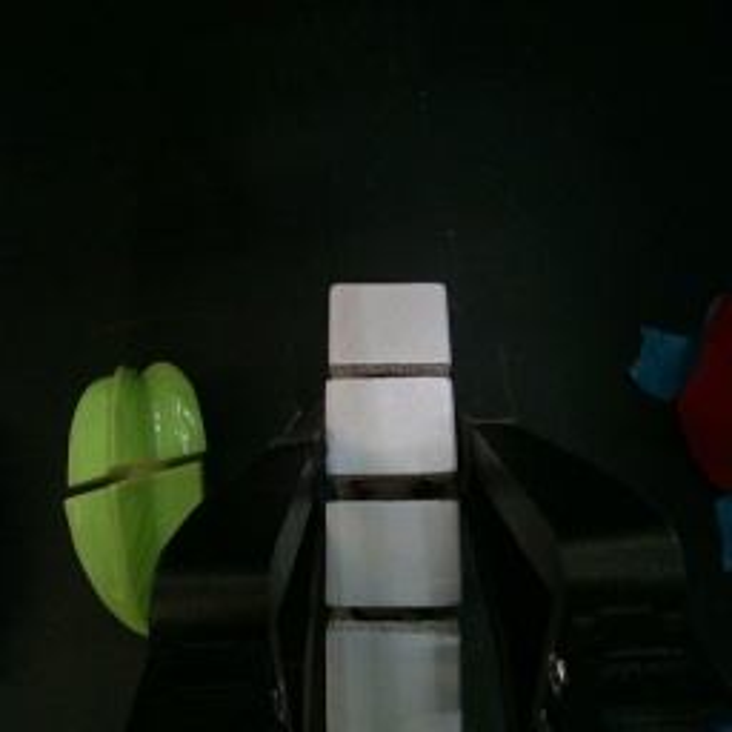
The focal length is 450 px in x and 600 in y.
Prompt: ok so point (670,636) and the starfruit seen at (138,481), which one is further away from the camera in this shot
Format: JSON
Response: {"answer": "starfruit seen at (138,481)"}

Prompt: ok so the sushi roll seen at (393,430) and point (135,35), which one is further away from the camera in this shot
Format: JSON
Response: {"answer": "point (135,35)"}

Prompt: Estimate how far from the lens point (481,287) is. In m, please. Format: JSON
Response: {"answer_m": 0.195}

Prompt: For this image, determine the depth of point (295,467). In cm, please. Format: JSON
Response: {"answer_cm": 10.0}

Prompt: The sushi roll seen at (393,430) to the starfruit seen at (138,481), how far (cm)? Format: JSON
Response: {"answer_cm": 9.2}

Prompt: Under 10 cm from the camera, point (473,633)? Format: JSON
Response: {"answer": false}

